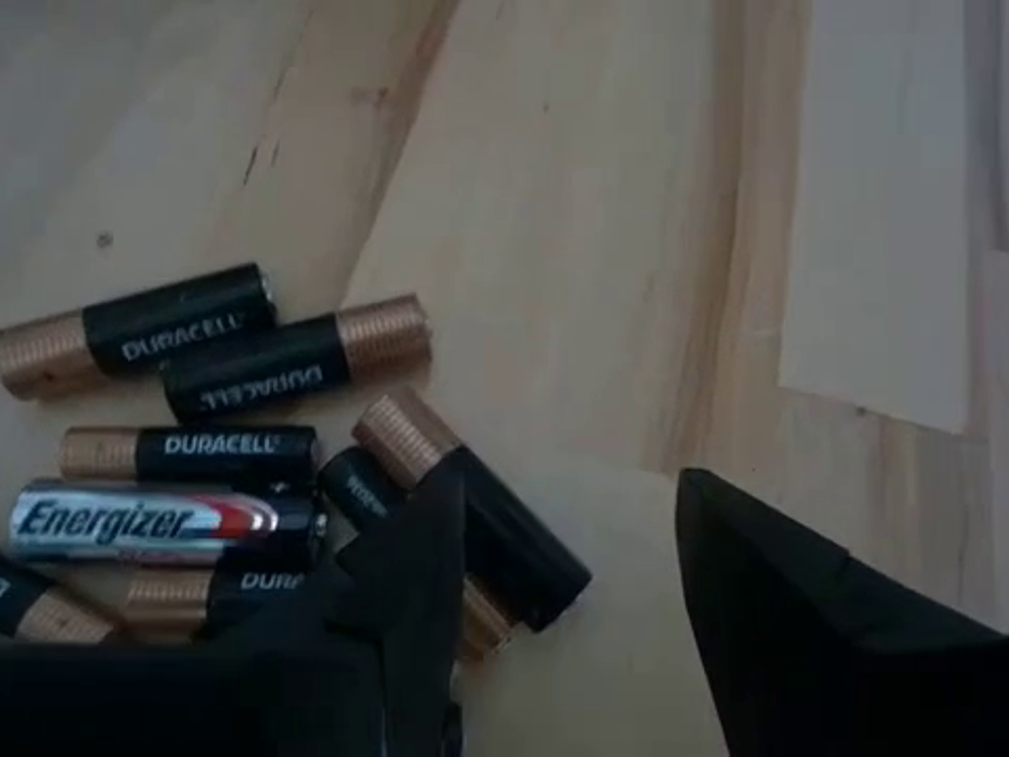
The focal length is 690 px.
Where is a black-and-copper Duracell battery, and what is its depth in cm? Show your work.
Position in the image: (97, 343)
Opposite edges: (123, 296), (143, 371)
Span in pixels = √((143 - 123)² + (371 - 296)²) = 78 px
Physical span ≈ 1.4 cm
Depth = focal length · physical span / span in pixels = 690 · 1.4 / 78 = 12.4 cm
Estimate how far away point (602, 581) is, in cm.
12.5
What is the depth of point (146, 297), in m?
0.127
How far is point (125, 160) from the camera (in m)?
0.152
